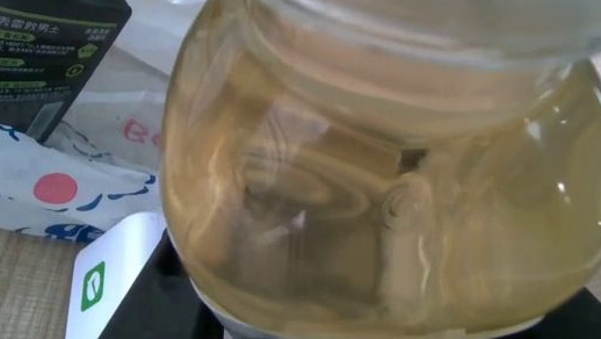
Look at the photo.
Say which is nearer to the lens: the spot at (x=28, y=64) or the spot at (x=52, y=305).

the spot at (x=28, y=64)

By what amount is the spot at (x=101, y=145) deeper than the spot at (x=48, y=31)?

~10 centimeters

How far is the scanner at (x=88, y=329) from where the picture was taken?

~15 centimeters

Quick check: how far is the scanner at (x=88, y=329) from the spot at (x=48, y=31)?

~12 centimeters

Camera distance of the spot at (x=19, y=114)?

~17 centimeters

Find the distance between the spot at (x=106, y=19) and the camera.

~15 centimeters

